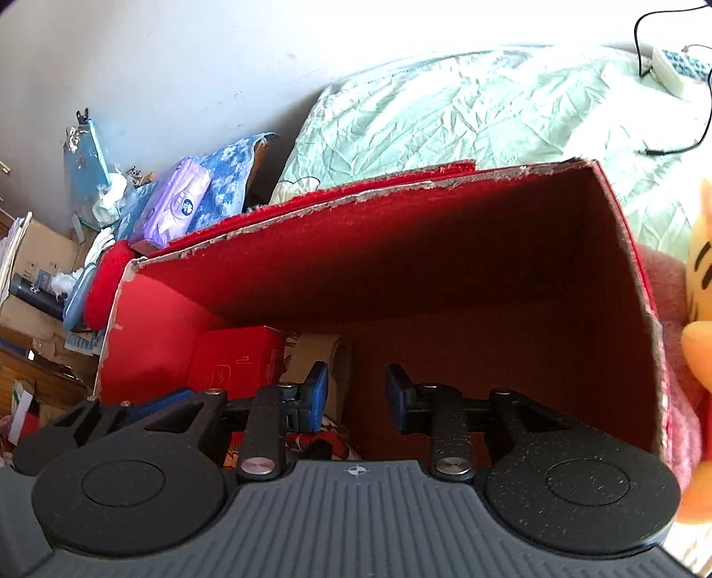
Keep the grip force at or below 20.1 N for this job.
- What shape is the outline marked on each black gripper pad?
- Round, like an oval
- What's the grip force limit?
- 20.1 N
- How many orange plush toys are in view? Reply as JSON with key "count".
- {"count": 1}
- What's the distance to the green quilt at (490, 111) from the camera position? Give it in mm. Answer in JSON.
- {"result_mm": 320}
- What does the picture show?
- A gripper with two black fingers reaches into a large open red box holding a few items, with a pale green crinkled cover behind it and an orange plush toy to the right.
